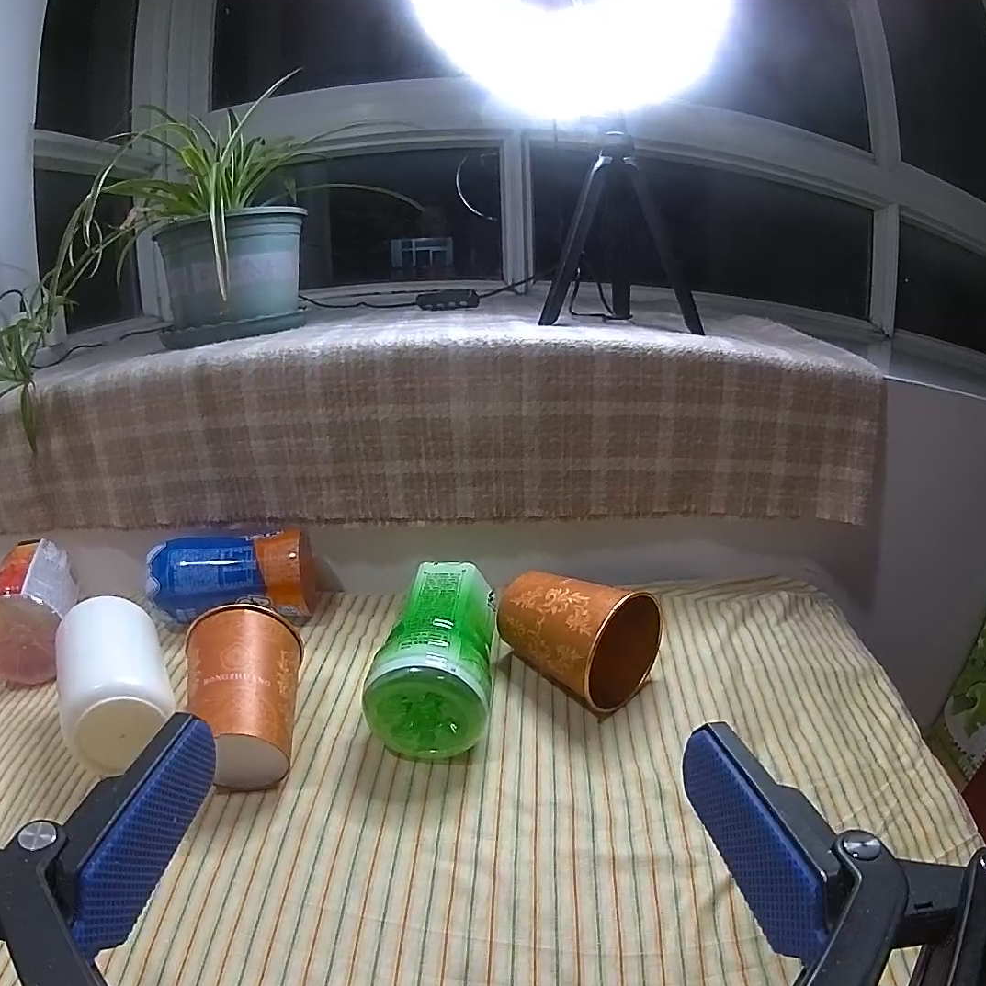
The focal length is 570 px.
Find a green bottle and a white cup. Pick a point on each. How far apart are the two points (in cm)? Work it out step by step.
Green bottle: pixel (436, 673), depth ≈ 26.6 cm
White cup: pixel (110, 683), depth ≈ 24.8 cm
Offset across the image ≈ 16.7 cm
Depth offset = 26.6 - 24.8 = 1.8 cm
Distance = √(offset across the image² + depth offset²) = √(16.7² + 1.8²) = 16.8 cm
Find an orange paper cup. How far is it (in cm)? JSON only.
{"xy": [243, 692], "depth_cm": 26.4}
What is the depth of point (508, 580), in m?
0.435
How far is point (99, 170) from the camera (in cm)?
67.1
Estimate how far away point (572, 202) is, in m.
0.943
